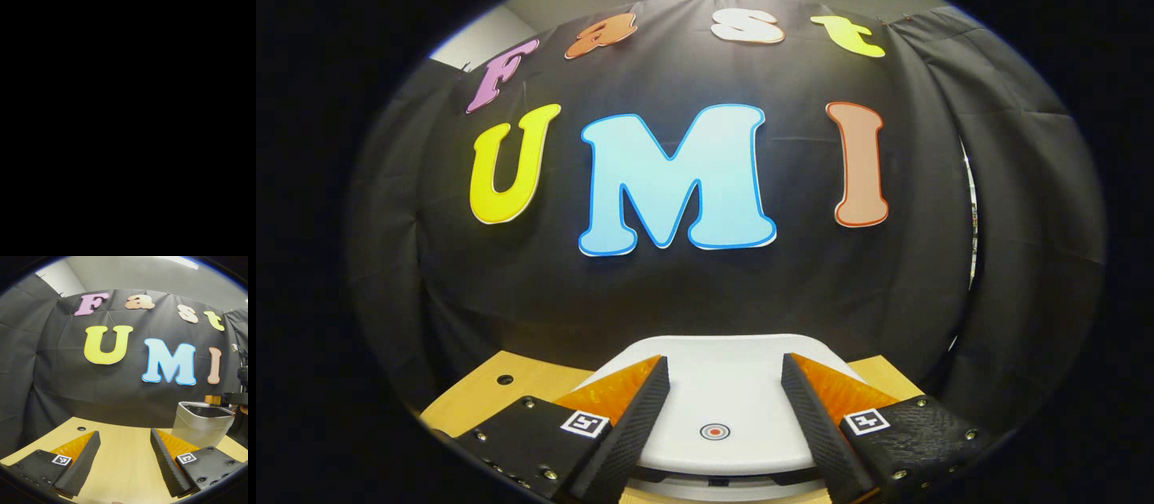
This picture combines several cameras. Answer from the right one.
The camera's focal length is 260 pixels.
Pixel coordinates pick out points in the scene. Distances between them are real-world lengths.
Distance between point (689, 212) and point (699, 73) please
13.2 inches
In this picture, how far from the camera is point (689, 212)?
16.1 inches
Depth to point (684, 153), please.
15.6 inches
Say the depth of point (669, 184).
15.9 inches
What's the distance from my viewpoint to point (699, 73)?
15.4 inches
